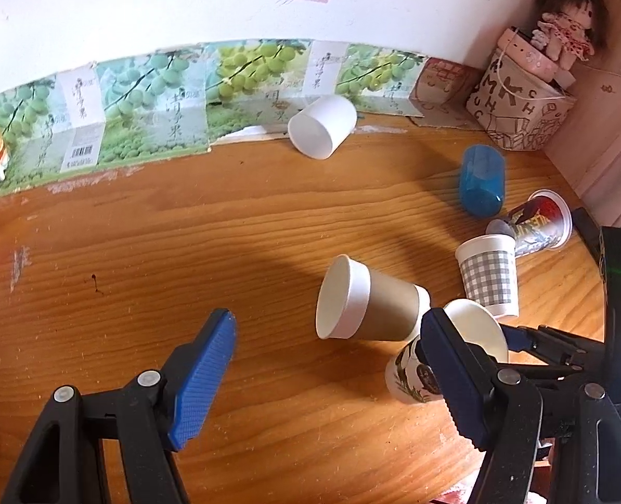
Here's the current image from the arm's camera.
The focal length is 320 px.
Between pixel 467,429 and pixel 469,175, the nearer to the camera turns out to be pixel 467,429.
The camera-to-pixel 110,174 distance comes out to 32.4 cm.
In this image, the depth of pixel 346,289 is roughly 23.2 cm.
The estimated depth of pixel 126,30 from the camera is 27.3 cm.
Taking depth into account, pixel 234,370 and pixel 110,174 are 27.2 cm apart.
